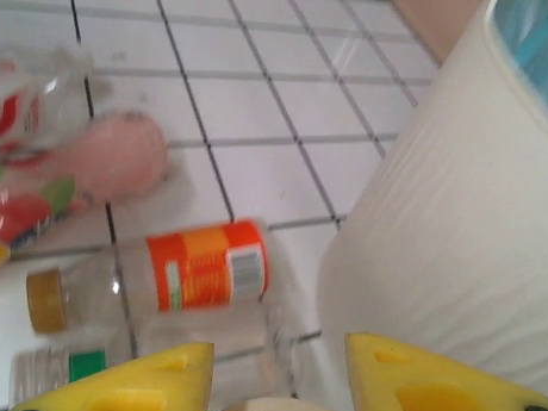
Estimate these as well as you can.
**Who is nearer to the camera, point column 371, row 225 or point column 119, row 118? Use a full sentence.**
Of point column 371, row 225 and point column 119, row 118, nearest the camera position is point column 371, row 225.

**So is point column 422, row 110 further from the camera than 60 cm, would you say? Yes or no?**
no

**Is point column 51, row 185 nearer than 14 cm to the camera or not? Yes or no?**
no

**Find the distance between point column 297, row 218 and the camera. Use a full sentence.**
Measured from the camera, point column 297, row 218 is 42.8 cm away.

